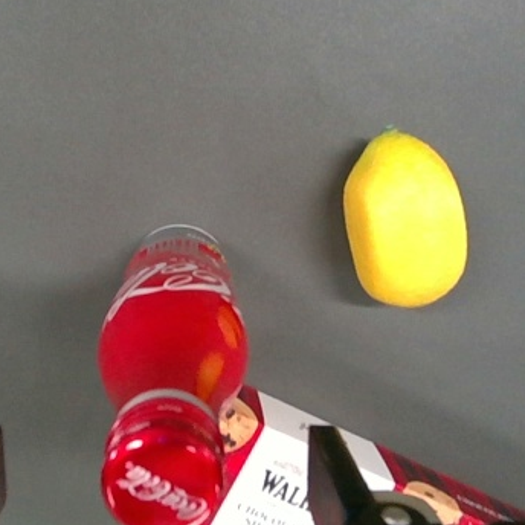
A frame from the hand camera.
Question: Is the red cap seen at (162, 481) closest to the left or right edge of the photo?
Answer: left

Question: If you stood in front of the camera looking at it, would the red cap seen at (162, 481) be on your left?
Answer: no

